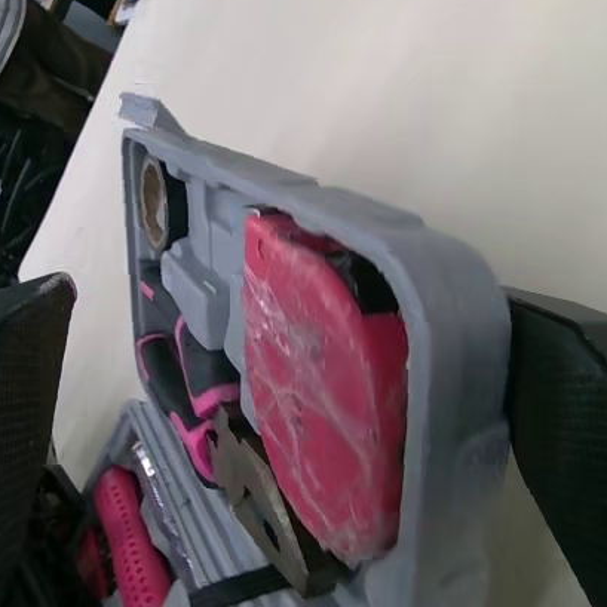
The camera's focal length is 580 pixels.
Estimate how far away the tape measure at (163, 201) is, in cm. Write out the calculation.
Actual size ≈ 2.5 cm
Endpoints: (161, 164), (166, 247)
Size in the image = √((166 - 161)² + (247 - 164)²) = 83 px
Depth = focal length · actual size / size in the image = 580 · 2.5 / 83 = 17.5 cm
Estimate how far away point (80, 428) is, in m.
0.39
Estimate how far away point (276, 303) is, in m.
0.10
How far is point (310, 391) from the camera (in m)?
0.09
